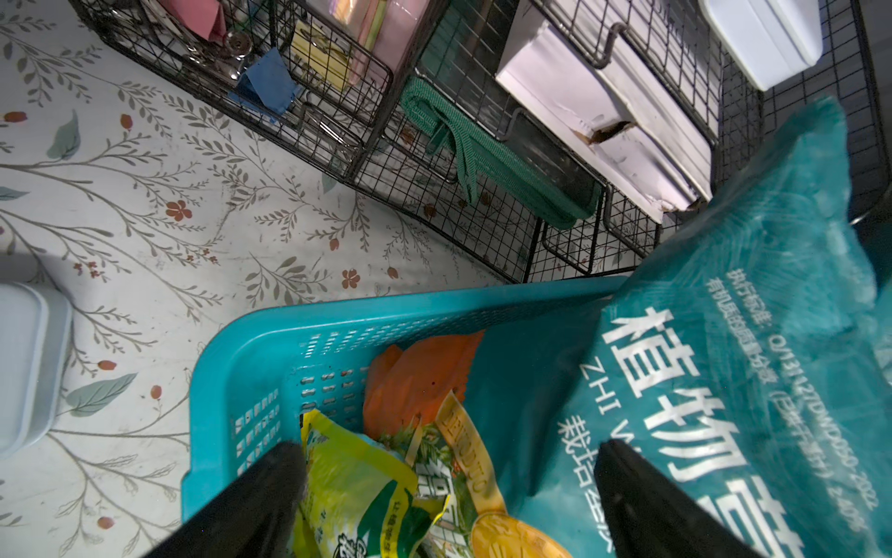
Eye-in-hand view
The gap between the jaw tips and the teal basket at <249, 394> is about 13 centimeters.
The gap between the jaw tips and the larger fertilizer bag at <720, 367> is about 10 centimeters.
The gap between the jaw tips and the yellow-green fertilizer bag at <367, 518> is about 10 centimeters.
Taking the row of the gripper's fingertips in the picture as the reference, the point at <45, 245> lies above it.
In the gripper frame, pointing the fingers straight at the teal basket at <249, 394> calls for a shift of 11 centimeters left and 4 centimeters down.
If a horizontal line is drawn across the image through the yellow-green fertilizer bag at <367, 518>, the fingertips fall above it.
